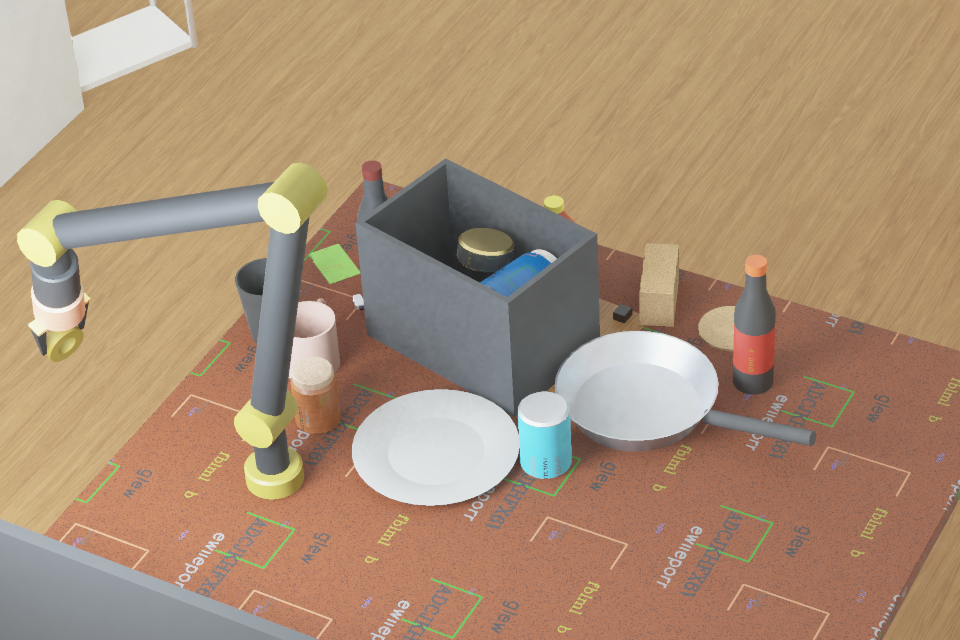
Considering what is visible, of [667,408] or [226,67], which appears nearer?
[667,408]

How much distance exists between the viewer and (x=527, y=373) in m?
3.752

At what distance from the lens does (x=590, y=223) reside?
5173mm

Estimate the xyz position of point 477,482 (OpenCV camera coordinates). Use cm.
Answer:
(-0.4, 23.3, 365.8)

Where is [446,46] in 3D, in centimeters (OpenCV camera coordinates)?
(-7.4, -60.7, 567.6)

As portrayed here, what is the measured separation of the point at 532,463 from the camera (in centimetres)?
365.4

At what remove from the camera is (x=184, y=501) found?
3.674 meters

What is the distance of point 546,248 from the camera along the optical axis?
12.562 feet

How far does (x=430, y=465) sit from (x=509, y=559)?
221mm

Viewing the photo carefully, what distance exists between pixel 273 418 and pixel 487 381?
14.20 inches

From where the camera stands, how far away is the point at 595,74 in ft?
18.263

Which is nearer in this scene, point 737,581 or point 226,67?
point 737,581

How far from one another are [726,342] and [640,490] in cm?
34.1

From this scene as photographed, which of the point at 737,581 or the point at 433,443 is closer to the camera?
the point at 737,581

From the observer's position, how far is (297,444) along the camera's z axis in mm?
3753

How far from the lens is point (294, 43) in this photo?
18.748 feet

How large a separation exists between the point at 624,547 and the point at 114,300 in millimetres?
1799
